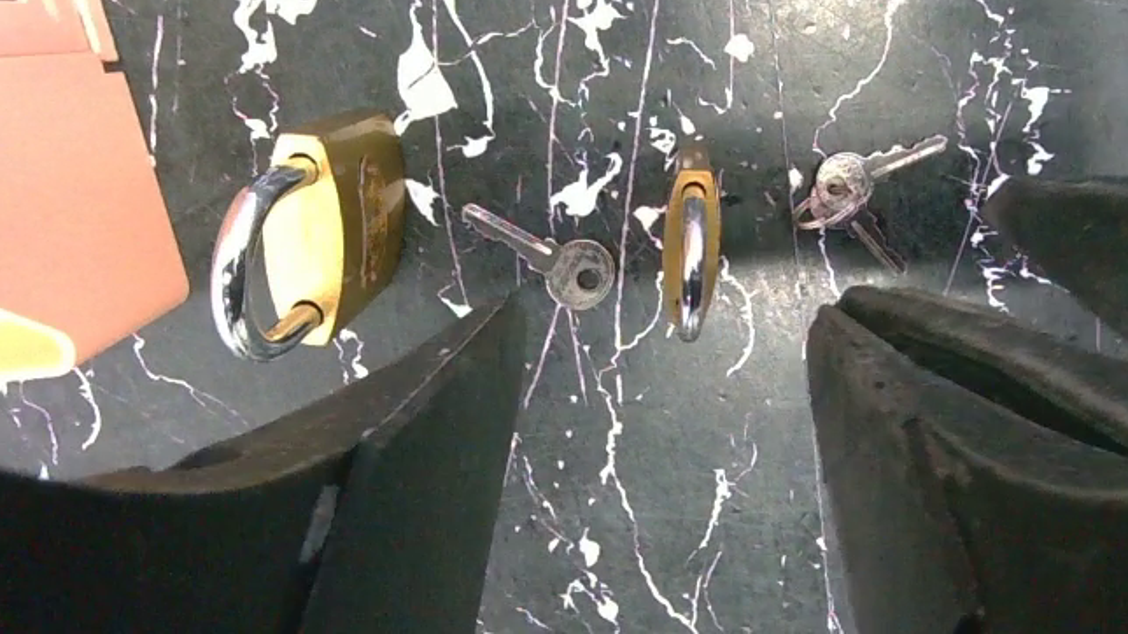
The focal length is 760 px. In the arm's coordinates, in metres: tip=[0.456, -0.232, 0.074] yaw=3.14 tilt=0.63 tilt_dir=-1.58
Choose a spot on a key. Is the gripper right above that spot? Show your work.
Key: pixel (575, 265)
Going straight down, the gripper lands at: (662, 268)
Offset right in the picture ≈ -0.023 m
Offset up in the picture ≈ -0.007 m
Picture right, in the arm's axes = (cos(yaw), sin(yaw)) = (cos(3.14), sin(3.14)) = (-1.000, 0.002)
Picture up, in the arm's axes = (-sin(yaw), cos(yaw)) = (-0.002, -1.000)
Move = offset right * picture right + offset up * picture up = -0.023 * (-1.000, 0.002) + (-0.007) * (-0.002, -1.000) = (0.023, 0.007) m
Target = tip + move = (0.456, -0.232) + (0.023, 0.007) = (0.479, -0.225) m
Distance to move = sqrt(0.023^2 + 0.007^2) = 0.024 m
Lined up (within 0.02 m)? 0.024 >= 0.02, so no
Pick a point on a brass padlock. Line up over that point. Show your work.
Brass padlock: pixel (323, 204)
Going straight down, the gripper lands at: (662, 268)
Offset right in the picture ≈ -0.071 m
Offset up in the picture ≈ 0.019 m
Picture right, in the arm's axes = (cos(yaw), sin(yaw)) = (cos(3.14), sin(3.14)) = (-1.000, 0.002)
Picture up, in the arm's axes = (-sin(yaw), cos(yaw)) = (-0.002, -1.000)
Move = offset right * picture right + offset up * picture up = -0.071 * (-1.000, 0.002) + 0.019 * (-0.002, -1.000) = (0.071, -0.019) m
Target = tip + move = (0.456, -0.232) + (0.071, -0.019) = (0.527, -0.251) m
Distance to move = sqrt(0.071^2 + (-0.019)^2) = 0.073 m
Lined up already (within 0.02 m)? 0.073 >= 0.02, so no
